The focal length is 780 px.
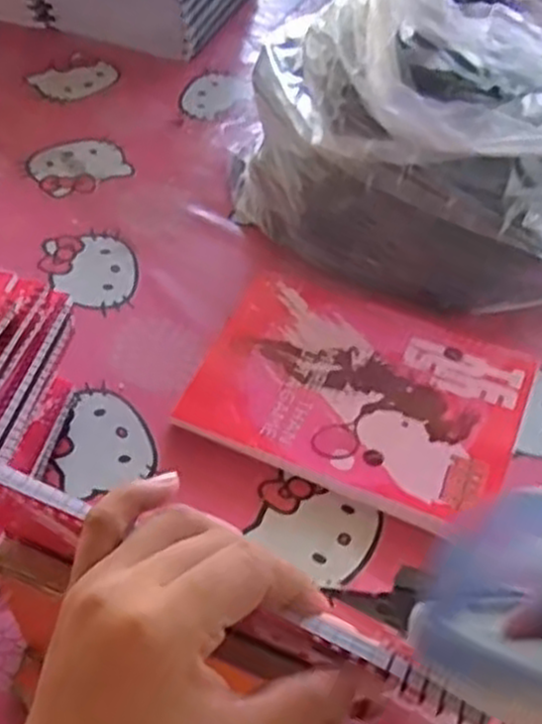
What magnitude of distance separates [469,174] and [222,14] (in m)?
0.413

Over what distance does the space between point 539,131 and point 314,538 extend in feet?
0.941

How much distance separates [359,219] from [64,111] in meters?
0.327

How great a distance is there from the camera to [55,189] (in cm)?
65.2

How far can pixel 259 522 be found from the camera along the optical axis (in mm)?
456

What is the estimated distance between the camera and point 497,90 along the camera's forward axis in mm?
534

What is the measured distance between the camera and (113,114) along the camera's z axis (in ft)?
2.387

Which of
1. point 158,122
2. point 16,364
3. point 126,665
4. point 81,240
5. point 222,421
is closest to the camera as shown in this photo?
point 126,665

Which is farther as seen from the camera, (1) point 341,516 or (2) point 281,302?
(2) point 281,302

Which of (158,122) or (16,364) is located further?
(158,122)

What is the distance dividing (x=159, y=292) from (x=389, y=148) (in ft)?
0.619

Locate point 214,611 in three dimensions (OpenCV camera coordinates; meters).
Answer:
(-0.017, 0.074, 0.226)

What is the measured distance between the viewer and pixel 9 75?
2.484 ft

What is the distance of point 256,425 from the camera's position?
0.483m

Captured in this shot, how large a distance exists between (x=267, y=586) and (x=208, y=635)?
0.96 inches

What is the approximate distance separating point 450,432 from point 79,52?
21.06 inches

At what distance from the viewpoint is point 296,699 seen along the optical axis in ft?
0.800

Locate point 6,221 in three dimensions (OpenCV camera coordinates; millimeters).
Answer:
(-211, -111, 618)

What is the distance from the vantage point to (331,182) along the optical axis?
0.572 meters

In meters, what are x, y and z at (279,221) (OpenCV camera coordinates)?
(0.005, -0.105, 0.605)

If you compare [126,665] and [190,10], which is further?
[190,10]

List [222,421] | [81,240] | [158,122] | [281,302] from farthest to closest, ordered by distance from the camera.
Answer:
1. [158,122]
2. [81,240]
3. [281,302]
4. [222,421]

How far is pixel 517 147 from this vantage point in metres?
0.518
